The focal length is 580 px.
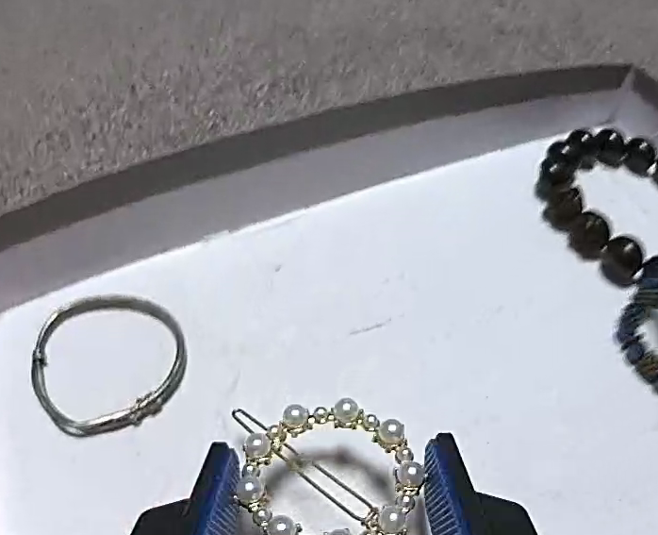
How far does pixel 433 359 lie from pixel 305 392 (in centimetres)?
3.8

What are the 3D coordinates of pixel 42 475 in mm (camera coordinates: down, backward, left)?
(54, -136, 78)

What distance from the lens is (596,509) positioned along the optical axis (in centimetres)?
13.4

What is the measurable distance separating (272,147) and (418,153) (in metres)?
0.057

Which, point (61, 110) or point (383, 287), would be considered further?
point (61, 110)

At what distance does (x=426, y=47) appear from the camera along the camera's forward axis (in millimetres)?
288

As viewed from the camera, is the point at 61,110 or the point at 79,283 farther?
the point at 61,110

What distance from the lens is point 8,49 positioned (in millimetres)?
292

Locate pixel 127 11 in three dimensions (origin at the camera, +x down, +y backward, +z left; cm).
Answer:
(-15.7, -31.5, 12.2)

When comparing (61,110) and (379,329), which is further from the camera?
(61,110)

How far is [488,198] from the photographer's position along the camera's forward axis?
0.209 metres

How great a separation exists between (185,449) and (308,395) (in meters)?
0.037

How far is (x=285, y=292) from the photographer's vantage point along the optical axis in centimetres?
17.9

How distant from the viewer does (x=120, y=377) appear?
6.16 inches

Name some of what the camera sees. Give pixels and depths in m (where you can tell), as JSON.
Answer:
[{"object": "thin silver bangle", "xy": [109, 366]}, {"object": "round pearl hair clip", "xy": [331, 493], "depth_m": 0.138}, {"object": "grey bed cover", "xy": [241, 50], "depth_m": 0.277}]

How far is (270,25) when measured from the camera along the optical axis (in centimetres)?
29.8

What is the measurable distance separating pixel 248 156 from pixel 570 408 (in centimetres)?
12.4

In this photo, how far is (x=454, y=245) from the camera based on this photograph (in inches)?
7.63
